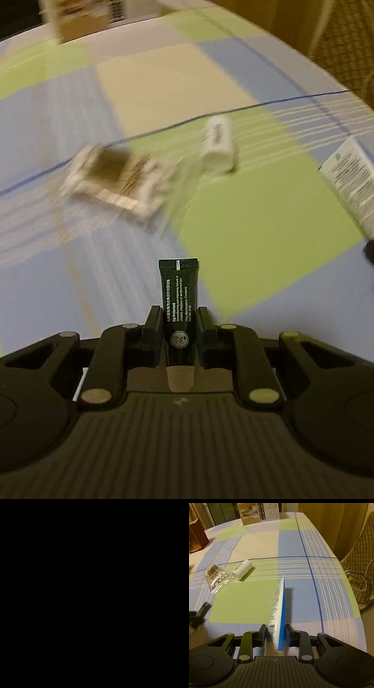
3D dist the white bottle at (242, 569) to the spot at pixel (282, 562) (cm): 10
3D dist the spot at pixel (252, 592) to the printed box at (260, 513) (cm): 42
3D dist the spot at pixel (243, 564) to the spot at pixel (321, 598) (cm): 19
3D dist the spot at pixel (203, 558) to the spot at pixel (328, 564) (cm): 43
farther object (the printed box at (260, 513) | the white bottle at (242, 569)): printed box
